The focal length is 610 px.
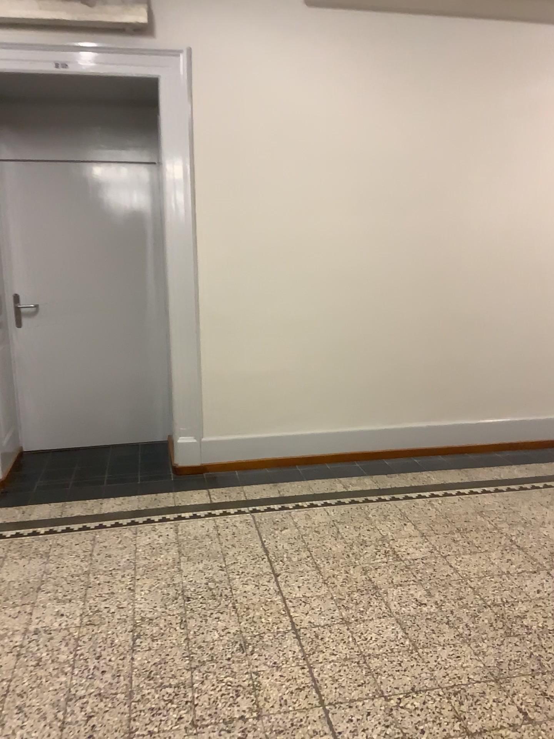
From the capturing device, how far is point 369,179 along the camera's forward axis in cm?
384

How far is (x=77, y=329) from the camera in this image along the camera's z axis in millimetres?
4281

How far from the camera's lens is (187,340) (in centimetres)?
378

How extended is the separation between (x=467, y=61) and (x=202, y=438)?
2.89 m

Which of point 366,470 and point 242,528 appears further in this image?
point 366,470

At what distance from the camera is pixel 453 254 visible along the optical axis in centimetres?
405

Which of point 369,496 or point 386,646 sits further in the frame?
point 369,496

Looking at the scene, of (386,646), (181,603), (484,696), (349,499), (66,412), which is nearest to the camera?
(484,696)

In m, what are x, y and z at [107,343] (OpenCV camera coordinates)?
(-1.20, -0.13, 4.34)

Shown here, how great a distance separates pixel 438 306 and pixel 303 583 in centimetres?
220

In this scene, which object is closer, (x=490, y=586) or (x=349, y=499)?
(x=490, y=586)

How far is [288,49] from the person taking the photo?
358 centimetres

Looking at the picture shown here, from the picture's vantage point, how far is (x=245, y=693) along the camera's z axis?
200cm

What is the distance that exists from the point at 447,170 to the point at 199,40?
170cm

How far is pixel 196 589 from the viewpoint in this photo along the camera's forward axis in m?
2.60

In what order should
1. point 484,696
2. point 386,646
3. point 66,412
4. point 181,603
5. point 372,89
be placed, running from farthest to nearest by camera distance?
1. point 66,412
2. point 372,89
3. point 181,603
4. point 386,646
5. point 484,696

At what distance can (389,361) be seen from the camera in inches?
162

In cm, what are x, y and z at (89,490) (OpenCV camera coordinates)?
(-109, 76, 360)

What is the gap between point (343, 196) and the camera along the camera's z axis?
3.82 meters

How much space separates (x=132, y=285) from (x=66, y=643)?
259cm

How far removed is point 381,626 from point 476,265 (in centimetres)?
258

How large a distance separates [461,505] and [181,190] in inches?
95.1

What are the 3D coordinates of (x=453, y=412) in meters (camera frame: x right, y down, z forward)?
(1.24, 0.36, 4.28)
